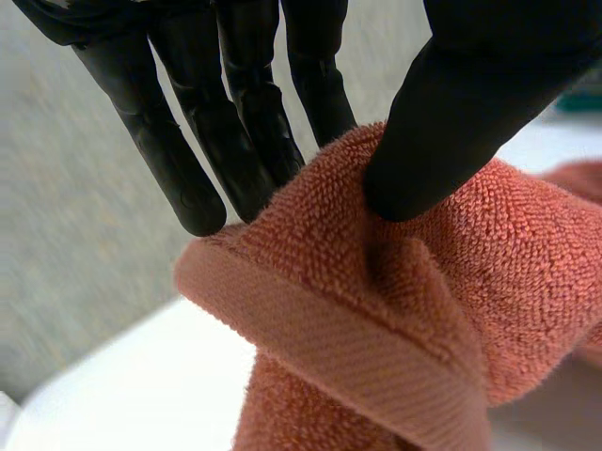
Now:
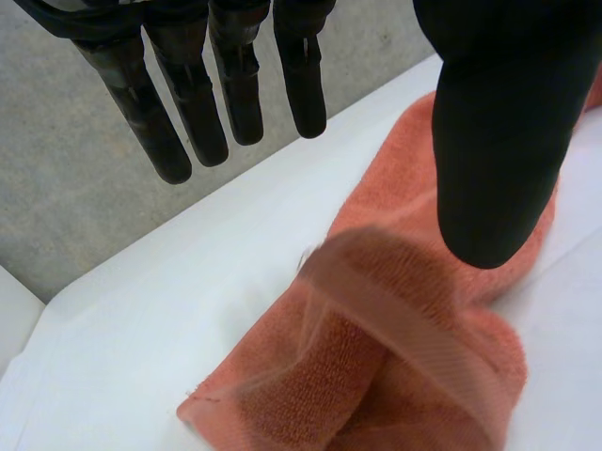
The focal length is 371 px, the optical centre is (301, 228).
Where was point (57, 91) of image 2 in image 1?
[49, 202]
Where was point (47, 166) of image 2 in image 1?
[34, 271]
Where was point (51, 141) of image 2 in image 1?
[39, 247]
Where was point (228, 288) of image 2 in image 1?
[201, 424]
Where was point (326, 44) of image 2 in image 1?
[305, 150]
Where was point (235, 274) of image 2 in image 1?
[209, 406]
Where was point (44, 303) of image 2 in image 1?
[19, 404]
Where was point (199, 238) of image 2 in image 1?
[179, 348]
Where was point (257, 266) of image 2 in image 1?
[230, 399]
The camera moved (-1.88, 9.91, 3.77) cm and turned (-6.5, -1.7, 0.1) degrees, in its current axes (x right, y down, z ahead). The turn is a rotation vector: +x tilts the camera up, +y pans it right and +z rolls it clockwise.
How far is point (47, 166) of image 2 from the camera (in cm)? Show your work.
Match in image 1: (34, 271)
Lens distortion: small
Without the rotation = (34, 271) rotated by (6.5, 1.7, -0.1) degrees = (52, 229)
Shift in y = 229 − 166 = 63 px
Pixels from centre = 229 − 228 = 1 px
Depth = (focal length × move down − pixels from centre × move ahead) / shift = (371 × 9.91 − 1 × 3.77) / 63 = (3676.61 − 3.77) / 63 = 3672.84 / 63 = 58.3 cm
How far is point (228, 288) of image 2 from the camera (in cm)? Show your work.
Match in image 1: (201, 424)
Lens distortion: small
Without the rotation = (201, 424) rotated by (6.5, 1.7, -0.1) degrees = (218, 372)
Shift in y = 372 − 288 = 84 px
Pixels from centre = 372 − 228 = 144 px
Depth = (focal length × move down − pixels from centre × move ahead) / shift = (371 × 9.91 − 144 × 3.77) / 84 = (3676.61 − 542.88) / 84 = 3133.73 / 84 = 37.3 cm
